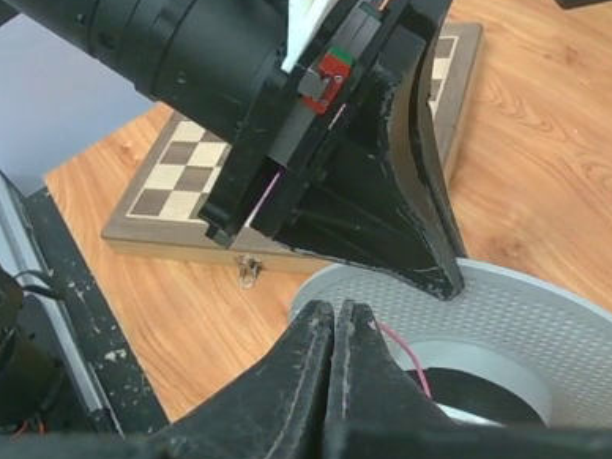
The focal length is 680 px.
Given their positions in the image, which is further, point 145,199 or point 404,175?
point 145,199

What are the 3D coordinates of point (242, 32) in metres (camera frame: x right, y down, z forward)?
(-0.019, -0.059, 0.206)

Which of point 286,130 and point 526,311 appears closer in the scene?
point 286,130

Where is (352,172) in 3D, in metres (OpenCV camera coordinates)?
(0.016, -0.019, 0.231)

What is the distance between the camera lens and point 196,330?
540mm

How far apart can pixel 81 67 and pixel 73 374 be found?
0.335 m

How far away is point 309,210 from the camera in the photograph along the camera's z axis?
24.6 cm

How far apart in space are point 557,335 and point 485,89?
39.3 centimetres

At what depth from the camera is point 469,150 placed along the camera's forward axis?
1.878ft

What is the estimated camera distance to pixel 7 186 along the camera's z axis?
2.410 feet

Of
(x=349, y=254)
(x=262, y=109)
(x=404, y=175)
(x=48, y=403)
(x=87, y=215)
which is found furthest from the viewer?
(x=87, y=215)

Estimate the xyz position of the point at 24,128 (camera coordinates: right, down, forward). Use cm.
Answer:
(-29.5, -10.6, 73.6)

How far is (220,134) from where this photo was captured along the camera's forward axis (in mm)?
222

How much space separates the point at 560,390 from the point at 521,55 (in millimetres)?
427

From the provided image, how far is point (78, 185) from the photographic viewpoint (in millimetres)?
705

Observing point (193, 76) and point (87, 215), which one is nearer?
point (193, 76)

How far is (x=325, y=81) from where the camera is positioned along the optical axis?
0.185 meters

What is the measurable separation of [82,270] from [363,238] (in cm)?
43.3

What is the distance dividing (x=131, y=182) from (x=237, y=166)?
0.446 m

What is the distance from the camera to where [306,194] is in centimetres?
24.2

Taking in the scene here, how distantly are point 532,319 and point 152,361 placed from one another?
1.139 feet

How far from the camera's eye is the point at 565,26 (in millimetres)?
638

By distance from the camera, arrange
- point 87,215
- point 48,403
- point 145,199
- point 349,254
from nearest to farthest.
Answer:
1. point 349,254
2. point 48,403
3. point 145,199
4. point 87,215
